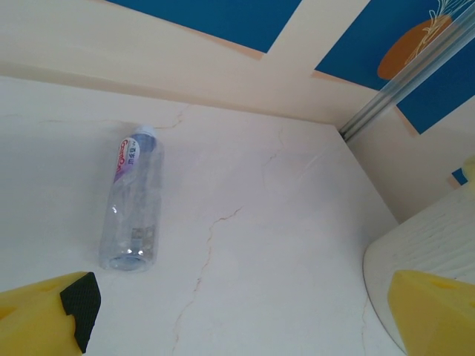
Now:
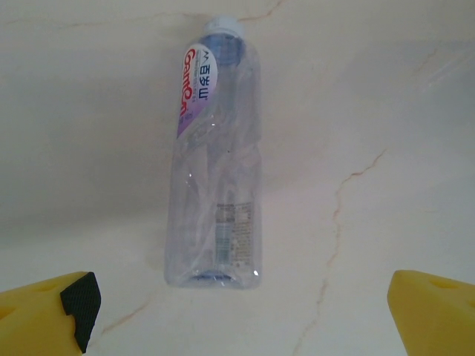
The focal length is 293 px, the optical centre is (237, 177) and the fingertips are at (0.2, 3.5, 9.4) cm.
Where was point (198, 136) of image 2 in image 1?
[126, 182]
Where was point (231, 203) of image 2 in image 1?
[142, 219]
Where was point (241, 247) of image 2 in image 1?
[147, 252]
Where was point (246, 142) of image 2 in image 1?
[153, 187]
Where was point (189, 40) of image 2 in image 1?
[123, 136]
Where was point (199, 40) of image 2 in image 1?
[130, 136]
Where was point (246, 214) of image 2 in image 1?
[151, 232]
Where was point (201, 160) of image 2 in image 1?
[127, 194]
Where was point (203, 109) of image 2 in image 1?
[130, 169]
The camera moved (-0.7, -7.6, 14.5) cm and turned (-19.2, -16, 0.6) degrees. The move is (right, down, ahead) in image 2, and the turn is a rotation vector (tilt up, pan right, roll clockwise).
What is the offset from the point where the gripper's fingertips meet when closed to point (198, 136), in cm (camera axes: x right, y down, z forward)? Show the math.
Same point in image 1: (126, 182)
Lens distortion: small
Corrected for the turn = (126, 182) rotated by (19.2, 16, -0.6) degrees = (210, 84)
Disparity in y = 84 - 136 = -52 px
Pixels from centre = 84 - 177 = -93 px
Depth = (focal length × move down - pixels from centre × move ahead) / disparity = (293 × (-7.6) - (-93) × 14.5) / (-52) = (-2226.8 - (-1348.5)) / (-52) = -878.3 / (-52) = 16.9 cm
Right of the camera = (x - centre x) × depth / focal length = (198 - 237) × 16.9 / 293 = -2.2 cm
Down from the camera = (y - centre y) × depth / focal length = (136 - 177) × 16.9 / 293 = -2.4 cm
From the fingertips = (right, down, depth) - fingertips = (-2.2, -2.4, 16.9) - (0.2, 3.5, 9.4) = (-2.4, -5.9, 7.5) cm
Between the fingers? no
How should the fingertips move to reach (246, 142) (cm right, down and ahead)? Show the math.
Same point in image 1: (153, 187)
Lens distortion: small
Corrected for the turn = (153, 187) rotated by (19.2, 16, -0.6) degrees = (236, 88)
Disparity in y = 88 - 142 = -54 px
Pixels from centre = 88 - 177 = -89 px
Depth = (focal length × move down - pixels from centre × move ahead) / disparity = (293 × (-7.6) - (-89) × 14.5) / (-54) = (-2226.8 - (-1290.5)) / (-54) = -936.3 / (-54) = 17.3 cm
Right of the camera = (x - centre x) × depth / focal length = (246 - 237) × 17.3 / 293 = 0.5 cm
Down from the camera = (y - centre y) × depth / focal length = (142 - 177) × 17.3 / 293 = -2.1 cm
From the fingertips = (right, down, depth) - fingertips = (0.5, -2.1, 17.3) - (0.2, 3.5, 9.4) = (0.3, -5.6, 7.9) cm
Between the fingers? no
